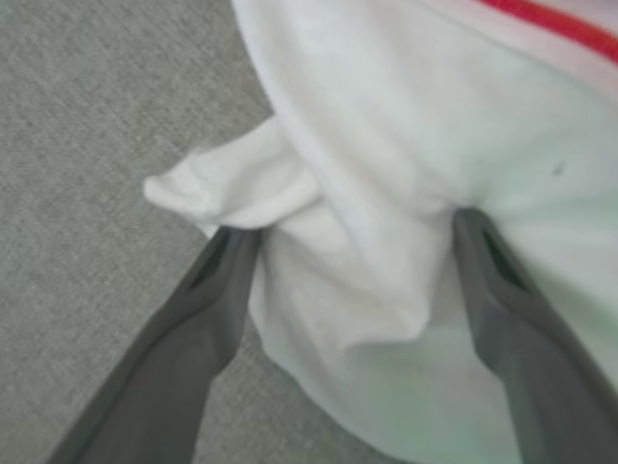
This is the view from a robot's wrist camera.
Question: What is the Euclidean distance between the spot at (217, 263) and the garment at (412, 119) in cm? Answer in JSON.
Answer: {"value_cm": 4.5}

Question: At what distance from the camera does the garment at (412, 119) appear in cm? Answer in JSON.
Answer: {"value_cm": 8.6}

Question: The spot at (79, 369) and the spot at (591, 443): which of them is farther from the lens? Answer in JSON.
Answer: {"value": "spot at (79, 369)"}

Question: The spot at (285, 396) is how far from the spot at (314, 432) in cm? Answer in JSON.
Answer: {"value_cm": 1.0}

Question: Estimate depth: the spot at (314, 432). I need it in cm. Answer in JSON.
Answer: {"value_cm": 10.9}

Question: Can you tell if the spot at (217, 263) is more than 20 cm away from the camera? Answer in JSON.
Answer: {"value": false}

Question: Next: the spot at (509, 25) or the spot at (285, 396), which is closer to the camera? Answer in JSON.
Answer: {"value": "spot at (509, 25)"}

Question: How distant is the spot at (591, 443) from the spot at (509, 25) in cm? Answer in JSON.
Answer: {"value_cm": 6.4}

